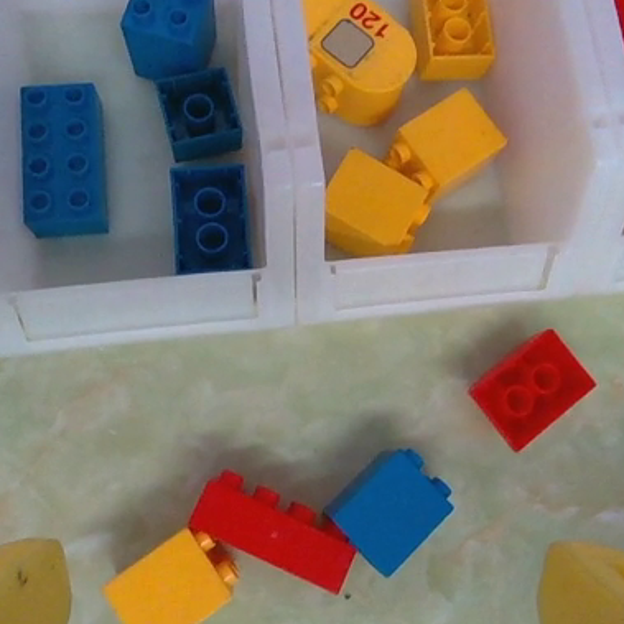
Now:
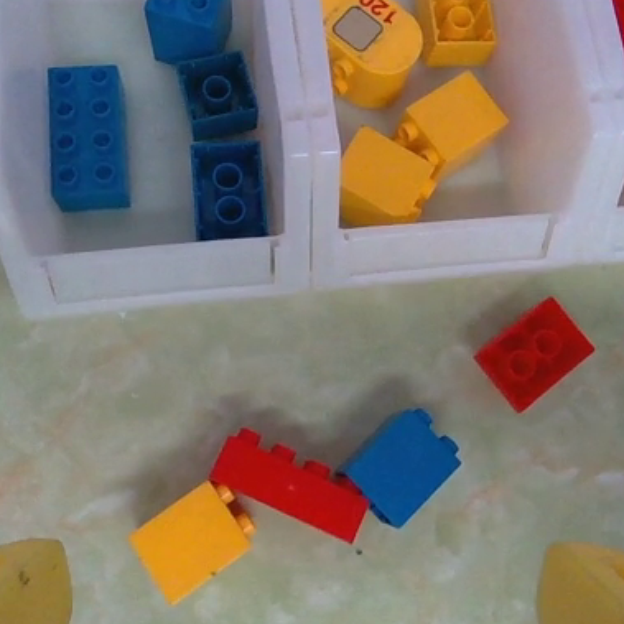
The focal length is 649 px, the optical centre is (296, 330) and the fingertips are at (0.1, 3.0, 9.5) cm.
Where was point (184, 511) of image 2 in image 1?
[161, 561]
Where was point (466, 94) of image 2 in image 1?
[463, 112]
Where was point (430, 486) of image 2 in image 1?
[420, 533]
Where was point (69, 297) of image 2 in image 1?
[40, 333]
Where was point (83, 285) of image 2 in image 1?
[54, 321]
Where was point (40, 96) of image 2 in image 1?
[11, 117]
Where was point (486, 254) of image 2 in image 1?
[482, 285]
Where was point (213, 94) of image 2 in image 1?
[194, 114]
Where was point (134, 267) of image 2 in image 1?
[107, 303]
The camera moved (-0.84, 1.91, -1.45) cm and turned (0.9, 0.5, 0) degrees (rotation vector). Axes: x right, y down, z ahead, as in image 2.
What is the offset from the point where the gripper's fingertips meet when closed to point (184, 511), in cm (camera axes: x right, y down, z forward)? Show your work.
In image 1: (161, 561)
Lens distortion: small
Without the rotation = (161, 561) rotated by (-0.9, -0.5, 0) degrees = (154, 573)
Parallax in y = 573 - 511 = 62 px
Pixels from centre = 573 - 330 = 243 px
Depth = (focal length * move down - pixels from centre * move ahead) / parallax = (649 * 1.91 - 243 * (-1.45)) / 62 = (1239.59 - (-352.35)) / 62 = 1591.94 / 62 = 25.7 cm
Right of the camera = (x - centre x) * depth / focal length = (184 - 296) * 25.7 / 649 = -4.4 cm
Down from the camera = (y - centre y) * depth / focal length = (511 - 330) * 25.7 / 649 = 7.2 cm
From the fingertips = (right, down, depth) - fingertips = (-4.4, 7.2, 25.7) - (0.1, 3.0, 9.5) = (-4.5, 4.2, 16.2) cm
If I closed now, would that point be between the fingertips? no
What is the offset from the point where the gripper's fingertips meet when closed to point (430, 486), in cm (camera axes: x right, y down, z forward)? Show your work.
In image 1: (420, 533)
Lens distortion: small
Without the rotation = (420, 533) rotated by (-0.9, -0.5, 0) degrees = (415, 544)
Parallax in y = 544 - 486 = 58 px
Pixels from centre = 544 - 330 = 214 px
Depth = (focal length * move down - pixels from centre * move ahead) / parallax = (649 * 1.91 - 214 * (-1.45)) / 58 = (1239.59 - (-310.3)) / 58 = 1549.89 / 58 = 26.7 cm
Right of the camera = (x - centre x) * depth / focal length = (430 - 296) * 26.7 / 649 = 5.5 cm
Down from the camera = (y - centre y) * depth / focal length = (486 - 330) * 26.7 / 649 = 6.4 cm
From the fingertips = (right, down, depth) - fingertips = (5.5, 6.4, 26.7) - (0.1, 3.0, 9.5) = (5.4, 3.4, 17.2) cm
If I closed now, would that point be between the fingertips? no
